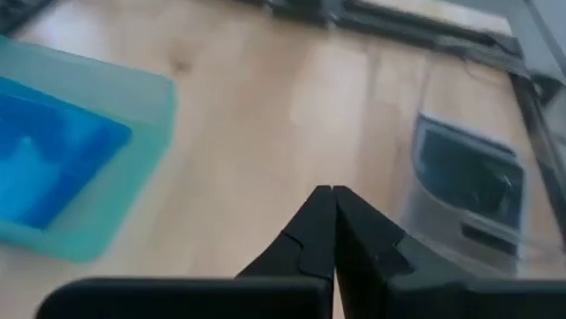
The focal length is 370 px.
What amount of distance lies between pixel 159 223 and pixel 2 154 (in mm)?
156

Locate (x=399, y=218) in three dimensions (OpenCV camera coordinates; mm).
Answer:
(123, 63, 389)

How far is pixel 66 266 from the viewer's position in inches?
12.41

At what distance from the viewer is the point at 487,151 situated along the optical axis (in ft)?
1.542

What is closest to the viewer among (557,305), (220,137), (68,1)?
(557,305)

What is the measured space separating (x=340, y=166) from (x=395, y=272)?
1.199ft

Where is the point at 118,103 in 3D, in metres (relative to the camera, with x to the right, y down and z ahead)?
(-0.183, -0.062, 0.416)

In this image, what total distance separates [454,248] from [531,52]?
8.496ft

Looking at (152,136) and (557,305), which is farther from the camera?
(152,136)

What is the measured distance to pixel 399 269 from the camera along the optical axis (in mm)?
62

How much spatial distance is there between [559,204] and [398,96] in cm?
23.7

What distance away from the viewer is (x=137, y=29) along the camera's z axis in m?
0.531

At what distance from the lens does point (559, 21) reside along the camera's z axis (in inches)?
105.60

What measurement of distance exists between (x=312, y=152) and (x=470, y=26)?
43.6 cm

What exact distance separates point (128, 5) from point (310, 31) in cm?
28.2

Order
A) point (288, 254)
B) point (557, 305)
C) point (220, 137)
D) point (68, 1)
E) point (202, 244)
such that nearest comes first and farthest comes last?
point (557, 305)
point (288, 254)
point (202, 244)
point (220, 137)
point (68, 1)

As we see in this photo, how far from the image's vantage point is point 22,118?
375 millimetres

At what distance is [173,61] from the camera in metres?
0.498

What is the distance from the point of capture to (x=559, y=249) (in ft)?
1.287

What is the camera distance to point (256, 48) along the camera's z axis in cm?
54.1

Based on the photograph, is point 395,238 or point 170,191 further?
point 170,191

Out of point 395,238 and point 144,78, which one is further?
point 144,78

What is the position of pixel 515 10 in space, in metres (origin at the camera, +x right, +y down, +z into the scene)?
(1.747, -1.119, 2.683)
